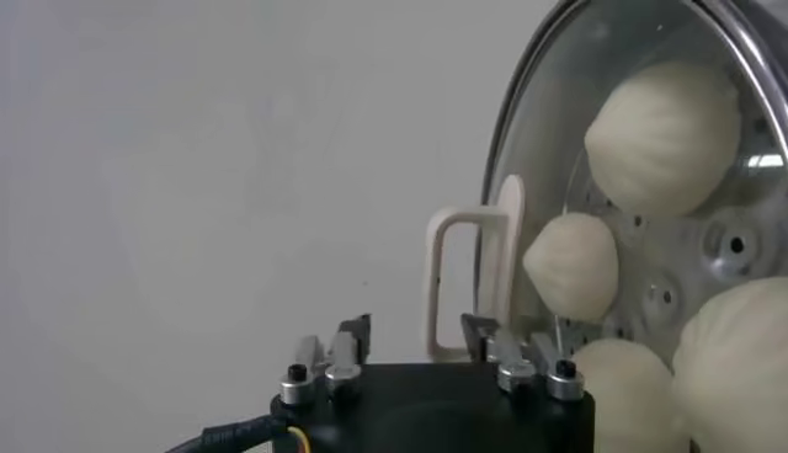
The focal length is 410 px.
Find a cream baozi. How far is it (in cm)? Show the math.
Location: (663, 132)
Endpoints: (608, 98), (723, 174)
Size in the image = sqrt((723 - 608)^2 + (174 - 98)^2) = 138 px
Actual size: about 6.4 cm
Depth = focal length * actual size / size in the image = 410 * 6.4 / 138 = 19.0 cm
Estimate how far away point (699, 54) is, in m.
0.193
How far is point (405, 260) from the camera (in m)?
0.538
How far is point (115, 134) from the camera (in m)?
0.515
